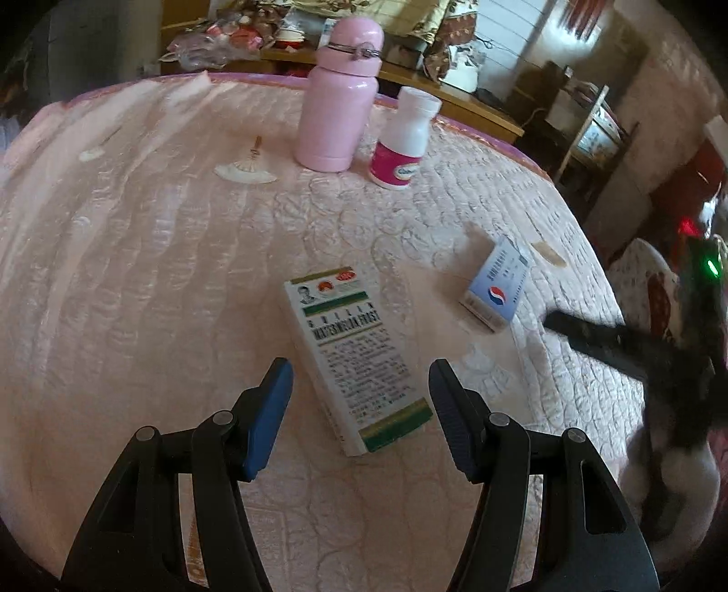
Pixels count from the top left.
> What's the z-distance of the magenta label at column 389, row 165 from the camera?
Around 25.6 cm
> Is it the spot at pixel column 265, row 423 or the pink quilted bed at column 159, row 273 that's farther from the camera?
The pink quilted bed at column 159, row 273
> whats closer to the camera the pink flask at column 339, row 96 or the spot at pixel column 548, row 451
The spot at pixel column 548, row 451
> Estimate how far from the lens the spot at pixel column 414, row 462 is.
Around 14.3 cm
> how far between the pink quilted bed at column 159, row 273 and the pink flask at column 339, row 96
Around 20.4 cm
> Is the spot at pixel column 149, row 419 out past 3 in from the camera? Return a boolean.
True
